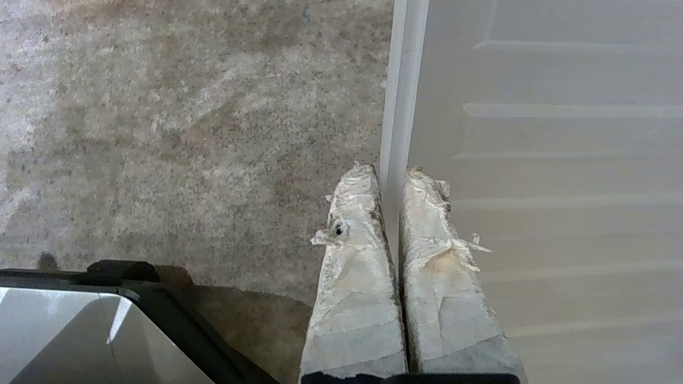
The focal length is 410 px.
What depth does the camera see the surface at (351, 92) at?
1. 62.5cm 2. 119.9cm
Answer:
1
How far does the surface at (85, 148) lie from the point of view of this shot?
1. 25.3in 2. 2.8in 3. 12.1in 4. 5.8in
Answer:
1
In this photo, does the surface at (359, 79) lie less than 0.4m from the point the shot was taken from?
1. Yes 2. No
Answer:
2
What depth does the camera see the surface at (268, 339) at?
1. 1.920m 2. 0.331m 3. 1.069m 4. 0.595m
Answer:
4
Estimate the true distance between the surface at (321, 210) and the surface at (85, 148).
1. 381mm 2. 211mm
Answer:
1
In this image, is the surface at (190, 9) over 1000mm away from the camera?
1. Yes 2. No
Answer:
2
